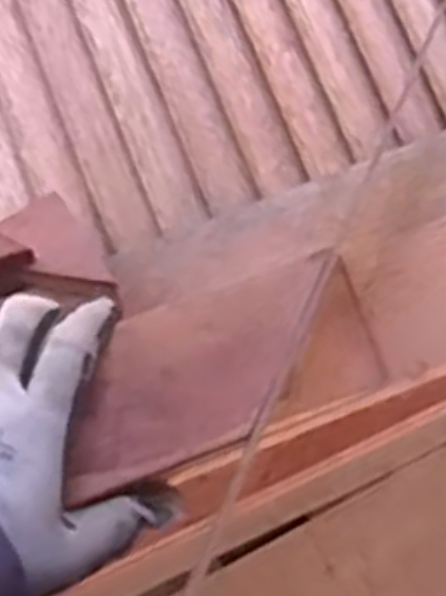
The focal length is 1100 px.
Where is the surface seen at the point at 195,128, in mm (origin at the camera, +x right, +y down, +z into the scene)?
(-13, -85, 553)

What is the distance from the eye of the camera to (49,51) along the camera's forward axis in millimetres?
566

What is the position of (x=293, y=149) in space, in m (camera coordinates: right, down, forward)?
(0.035, -0.074, 0.549)

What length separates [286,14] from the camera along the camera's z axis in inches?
22.28

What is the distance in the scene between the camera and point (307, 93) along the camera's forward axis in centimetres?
55.4

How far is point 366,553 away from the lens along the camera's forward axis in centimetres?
99.8

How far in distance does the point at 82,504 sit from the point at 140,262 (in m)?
0.120

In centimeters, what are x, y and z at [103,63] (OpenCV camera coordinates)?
(-6.0, -11.8, 56.2)

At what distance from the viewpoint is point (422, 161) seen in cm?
52.8

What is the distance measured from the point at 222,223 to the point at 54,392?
0.413 feet

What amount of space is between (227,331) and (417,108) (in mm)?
162

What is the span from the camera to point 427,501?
3.309ft

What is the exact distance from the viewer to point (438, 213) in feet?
1.693

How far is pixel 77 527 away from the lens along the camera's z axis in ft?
1.488

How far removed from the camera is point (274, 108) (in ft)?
1.819

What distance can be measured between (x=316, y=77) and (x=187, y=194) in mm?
89
